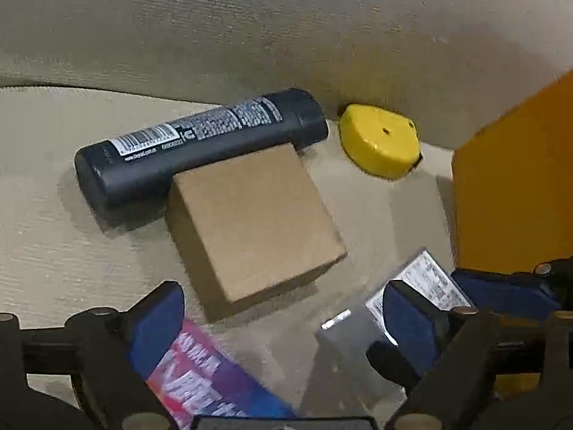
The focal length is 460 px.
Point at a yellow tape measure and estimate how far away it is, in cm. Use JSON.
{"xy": [380, 141], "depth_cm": 26.6}
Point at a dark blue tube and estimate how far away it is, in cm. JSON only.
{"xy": [197, 151], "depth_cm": 20.7}
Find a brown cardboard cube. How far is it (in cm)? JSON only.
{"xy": [254, 228], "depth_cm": 18.2}
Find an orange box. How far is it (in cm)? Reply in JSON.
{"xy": [529, 169], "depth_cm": 21.7}
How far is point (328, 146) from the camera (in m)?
0.270
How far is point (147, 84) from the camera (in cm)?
25.2
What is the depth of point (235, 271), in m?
0.172
